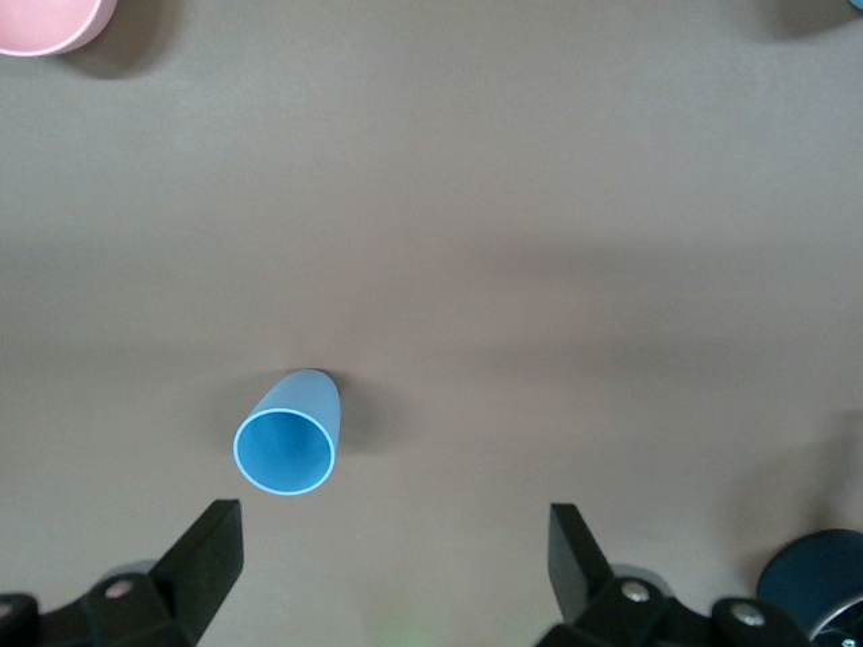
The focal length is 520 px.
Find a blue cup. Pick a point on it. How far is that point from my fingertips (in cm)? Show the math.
Where the fingertips would meet: at (400, 515), depth ≈ 16.4 cm
Blue cup: at (286, 444), depth ≈ 47.0 cm
Ahead = object depth − fingertip depth = 47.0 − 16.4 = 30.6 cm
Right of the fingertips ≈ -12.3 cm
Down from the fingertips ≈ 4.7 cm
Distance = √(ahead² + right² + down²) = √(30.6² + (-12.3)² + 4.7²) = 33.3 cm
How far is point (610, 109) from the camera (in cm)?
42.9
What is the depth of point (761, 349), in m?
0.503
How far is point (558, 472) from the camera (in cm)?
54.2
